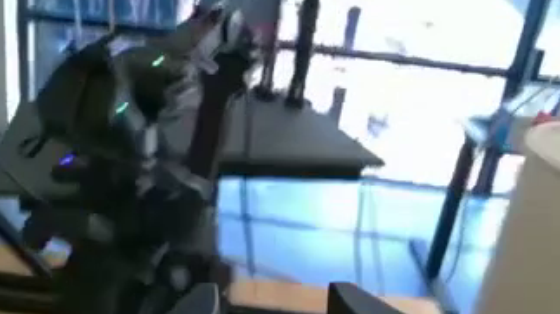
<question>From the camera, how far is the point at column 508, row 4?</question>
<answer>It's 363.7 centimeters away.</answer>
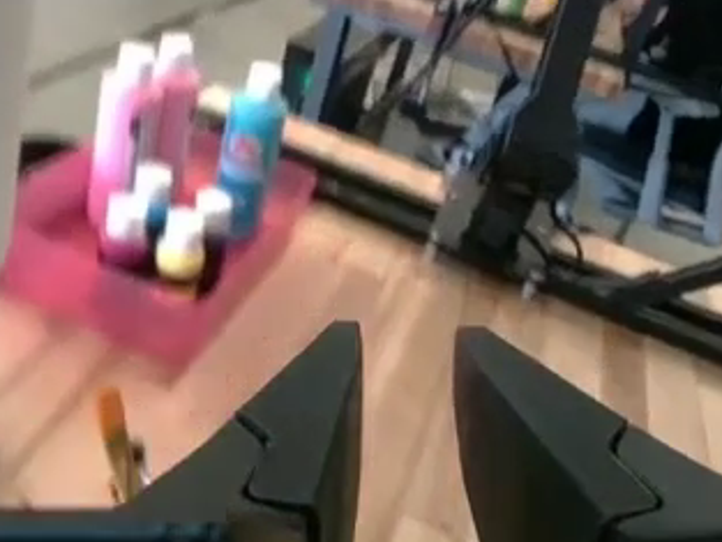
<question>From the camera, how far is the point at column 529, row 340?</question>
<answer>It's 71.0 centimeters away.</answer>
